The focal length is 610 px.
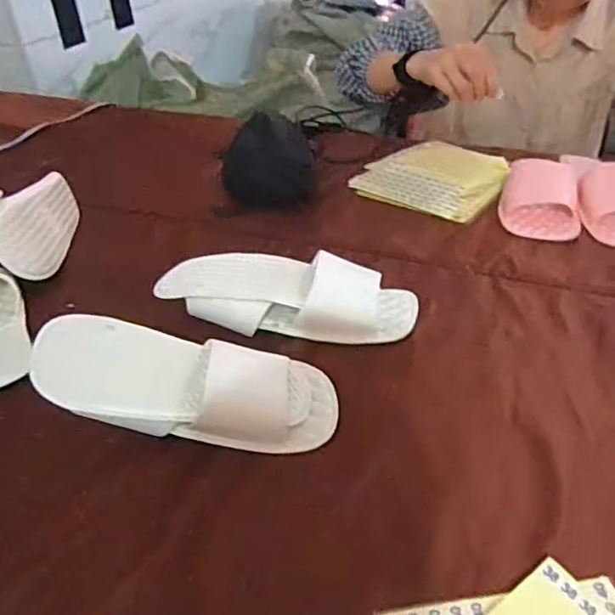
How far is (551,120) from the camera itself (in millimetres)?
1106

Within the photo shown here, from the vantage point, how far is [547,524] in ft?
1.465

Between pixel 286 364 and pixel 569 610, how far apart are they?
11.23 inches

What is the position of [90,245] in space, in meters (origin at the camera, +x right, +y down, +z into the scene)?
(-0.298, -0.086, 0.837)

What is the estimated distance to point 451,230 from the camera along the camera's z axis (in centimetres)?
80.1

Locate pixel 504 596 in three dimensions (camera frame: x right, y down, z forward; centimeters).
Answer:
(12.9, 18.9, 39.7)

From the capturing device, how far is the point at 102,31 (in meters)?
2.034

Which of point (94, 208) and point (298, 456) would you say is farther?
point (94, 208)

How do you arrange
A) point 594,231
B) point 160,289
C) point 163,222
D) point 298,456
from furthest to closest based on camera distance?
point 163,222, point 594,231, point 160,289, point 298,456

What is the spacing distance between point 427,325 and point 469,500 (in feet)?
0.707

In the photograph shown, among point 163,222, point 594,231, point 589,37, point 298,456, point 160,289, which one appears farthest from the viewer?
point 589,37

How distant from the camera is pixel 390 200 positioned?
874mm

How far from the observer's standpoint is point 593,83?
41.82 inches

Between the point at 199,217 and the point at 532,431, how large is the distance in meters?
0.571

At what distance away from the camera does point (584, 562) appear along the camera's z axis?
16.62 inches

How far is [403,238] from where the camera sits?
0.792m

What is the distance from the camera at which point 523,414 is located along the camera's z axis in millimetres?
528

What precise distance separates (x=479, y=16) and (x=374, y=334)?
0.756m

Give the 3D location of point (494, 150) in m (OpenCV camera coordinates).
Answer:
(0.305, -0.255, 0.990)

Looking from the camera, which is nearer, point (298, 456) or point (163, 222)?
point (298, 456)

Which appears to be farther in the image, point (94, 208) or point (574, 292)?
point (94, 208)

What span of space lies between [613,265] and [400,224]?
0.264m

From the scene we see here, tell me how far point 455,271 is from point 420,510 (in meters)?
0.336
